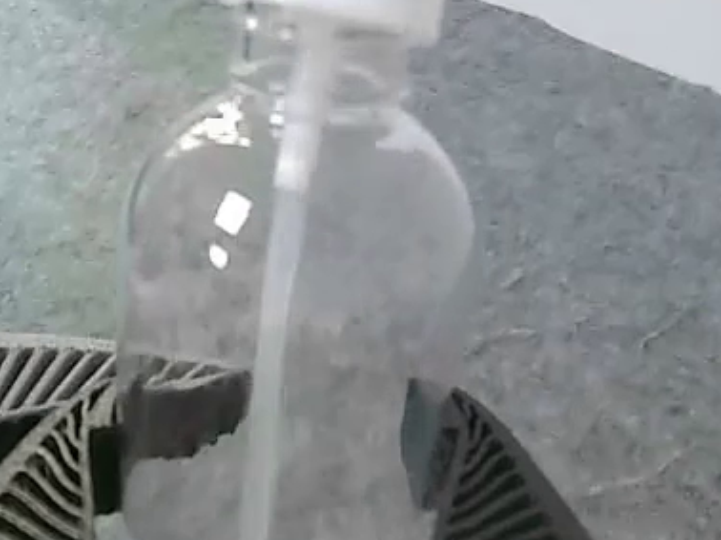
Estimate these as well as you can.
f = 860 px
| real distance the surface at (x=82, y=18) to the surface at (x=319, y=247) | 41.0 cm |
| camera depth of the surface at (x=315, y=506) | 12.5 cm |
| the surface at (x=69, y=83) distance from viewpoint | 43.2 cm |
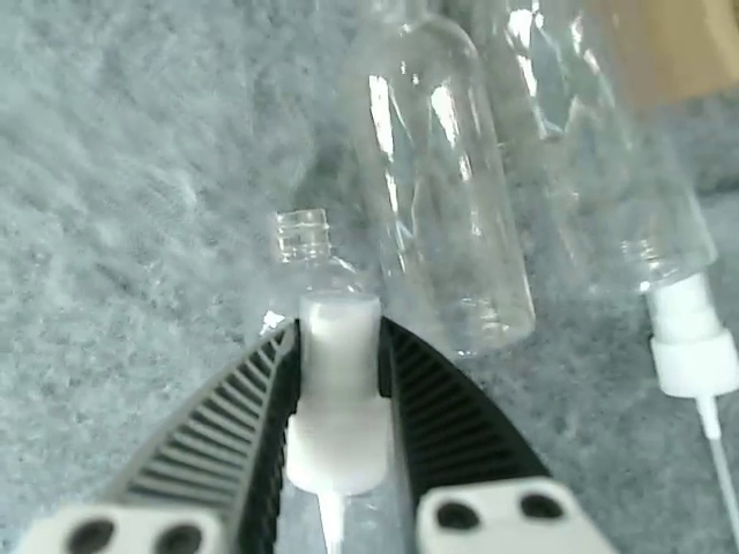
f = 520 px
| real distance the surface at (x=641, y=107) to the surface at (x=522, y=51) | 4.0 cm |
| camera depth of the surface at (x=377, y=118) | 16.6 cm |
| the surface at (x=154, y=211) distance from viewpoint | 17.9 cm |
